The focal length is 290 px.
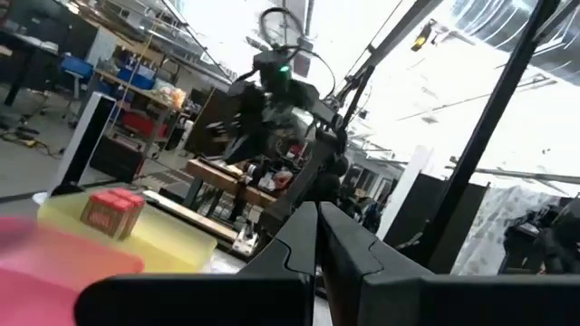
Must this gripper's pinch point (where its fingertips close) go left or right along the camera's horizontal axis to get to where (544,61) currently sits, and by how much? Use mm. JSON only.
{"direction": "right", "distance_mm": 2039}

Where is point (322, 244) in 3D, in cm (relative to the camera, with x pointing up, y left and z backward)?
(-2.5, -0.9, -9.1)

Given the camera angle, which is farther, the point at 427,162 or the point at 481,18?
the point at 427,162

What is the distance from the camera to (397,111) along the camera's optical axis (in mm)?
4518

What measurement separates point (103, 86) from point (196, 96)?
133.0 cm

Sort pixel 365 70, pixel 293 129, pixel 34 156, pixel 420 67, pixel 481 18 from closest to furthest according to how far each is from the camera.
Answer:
pixel 293 129 → pixel 365 70 → pixel 481 18 → pixel 34 156 → pixel 420 67

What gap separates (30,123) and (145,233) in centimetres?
395.2

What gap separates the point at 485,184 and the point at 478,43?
4.974ft

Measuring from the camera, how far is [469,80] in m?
3.395

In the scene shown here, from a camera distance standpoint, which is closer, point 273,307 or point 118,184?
point 273,307

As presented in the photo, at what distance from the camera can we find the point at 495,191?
2.891 m

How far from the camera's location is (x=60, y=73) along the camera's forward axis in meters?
3.664

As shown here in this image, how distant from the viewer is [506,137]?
3831mm

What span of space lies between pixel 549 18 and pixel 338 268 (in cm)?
95.8

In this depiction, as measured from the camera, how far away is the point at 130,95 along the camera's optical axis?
3755 mm

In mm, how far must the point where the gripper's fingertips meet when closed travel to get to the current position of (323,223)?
22

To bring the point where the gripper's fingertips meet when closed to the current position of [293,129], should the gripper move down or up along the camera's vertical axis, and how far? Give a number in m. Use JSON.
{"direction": "up", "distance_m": 0.082}

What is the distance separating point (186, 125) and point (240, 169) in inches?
123.18

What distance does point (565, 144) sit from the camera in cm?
342.3

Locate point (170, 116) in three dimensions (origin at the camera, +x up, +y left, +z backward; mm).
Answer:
(662, 1630, -3941)

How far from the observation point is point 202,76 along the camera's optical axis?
4.706 m

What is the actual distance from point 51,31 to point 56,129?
3.769ft

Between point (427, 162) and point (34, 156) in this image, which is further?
point (427, 162)

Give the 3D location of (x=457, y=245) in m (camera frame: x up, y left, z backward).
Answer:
(-0.841, -1.729, -3.049)

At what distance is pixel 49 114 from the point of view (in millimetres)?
3951

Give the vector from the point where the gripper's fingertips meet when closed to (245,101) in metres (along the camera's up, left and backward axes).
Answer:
(0.123, 0.087, -0.372)

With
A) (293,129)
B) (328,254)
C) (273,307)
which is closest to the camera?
(273,307)
